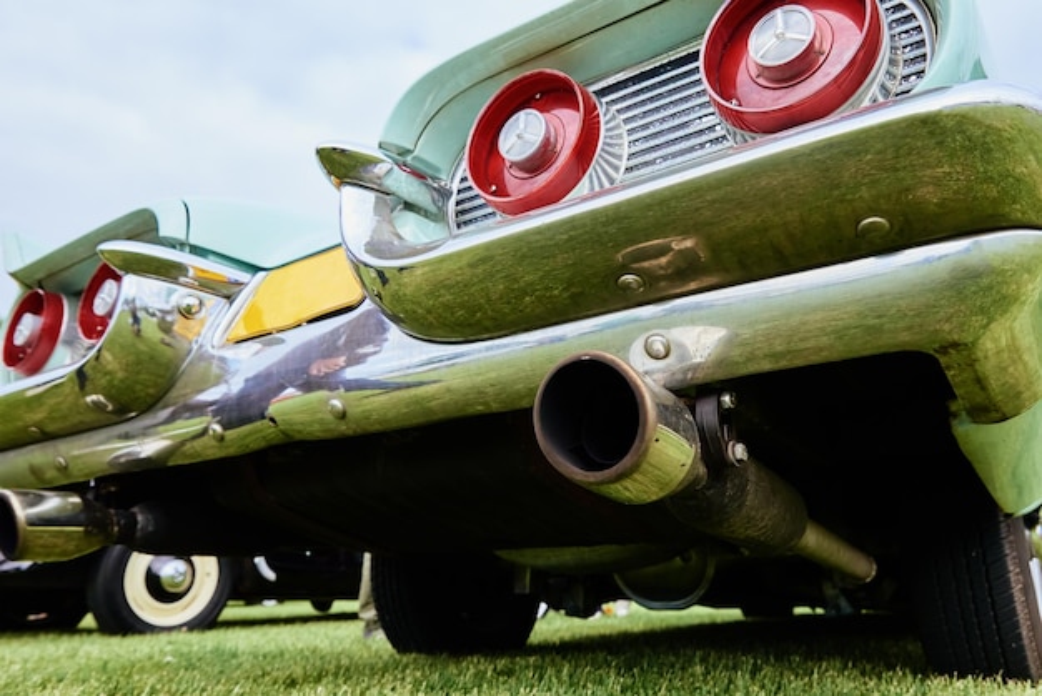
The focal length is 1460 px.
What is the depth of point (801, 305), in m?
1.069
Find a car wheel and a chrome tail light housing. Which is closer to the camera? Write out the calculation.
Car wheel: at (450, 605), depth: about 190.7 cm
Chrome tail light housing: at (543, 144), depth: about 120.5 cm
Comparison: 120.5 < 190.7
Closer to the camera: chrome tail light housing
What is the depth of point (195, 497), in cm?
159.8
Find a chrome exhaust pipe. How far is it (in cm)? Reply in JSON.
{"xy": [674, 462], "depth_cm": 104.6}
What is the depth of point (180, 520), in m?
1.556
